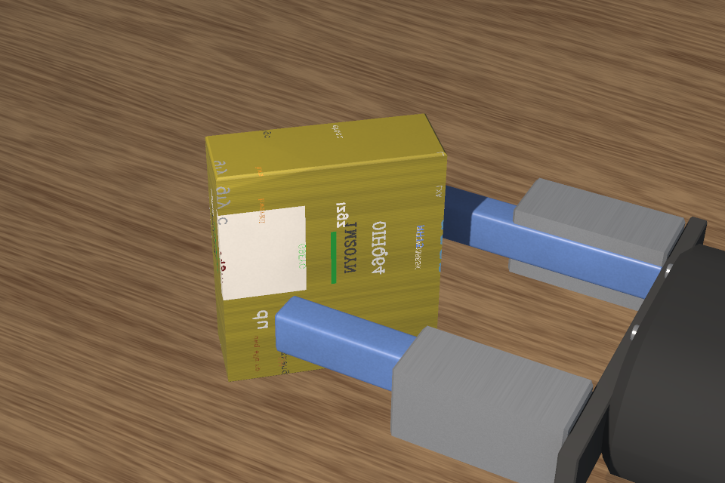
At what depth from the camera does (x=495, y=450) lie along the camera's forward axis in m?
0.380

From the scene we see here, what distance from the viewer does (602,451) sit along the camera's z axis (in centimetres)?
38.6

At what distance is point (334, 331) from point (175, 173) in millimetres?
1594

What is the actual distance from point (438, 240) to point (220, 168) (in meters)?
0.079

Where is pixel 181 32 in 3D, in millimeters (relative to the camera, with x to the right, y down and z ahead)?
(-295, -340, 2151)

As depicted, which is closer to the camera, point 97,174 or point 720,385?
point 720,385

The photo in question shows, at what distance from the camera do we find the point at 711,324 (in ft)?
1.245

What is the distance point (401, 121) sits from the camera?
439mm

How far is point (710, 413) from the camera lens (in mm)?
362

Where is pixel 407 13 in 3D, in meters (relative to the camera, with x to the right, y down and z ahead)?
(0.074, -0.374, 2.168)

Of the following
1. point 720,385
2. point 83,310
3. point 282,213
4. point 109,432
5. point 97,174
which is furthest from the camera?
point 97,174

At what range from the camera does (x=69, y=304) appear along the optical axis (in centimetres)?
183.0

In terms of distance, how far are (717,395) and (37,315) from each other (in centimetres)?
155.8

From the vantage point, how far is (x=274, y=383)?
174.7 centimetres

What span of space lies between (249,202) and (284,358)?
6.7 cm

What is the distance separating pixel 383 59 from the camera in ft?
6.906

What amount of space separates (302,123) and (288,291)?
5.245 ft

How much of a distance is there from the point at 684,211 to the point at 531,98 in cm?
30.5

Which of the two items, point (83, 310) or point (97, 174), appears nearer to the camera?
point (83, 310)

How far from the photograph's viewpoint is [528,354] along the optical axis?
5.796ft

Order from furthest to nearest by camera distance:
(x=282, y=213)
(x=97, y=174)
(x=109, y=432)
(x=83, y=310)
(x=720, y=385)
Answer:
(x=97, y=174)
(x=83, y=310)
(x=109, y=432)
(x=282, y=213)
(x=720, y=385)

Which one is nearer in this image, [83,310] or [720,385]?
[720,385]

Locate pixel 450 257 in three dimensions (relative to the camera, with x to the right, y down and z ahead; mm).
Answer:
(124, 23, 1866)
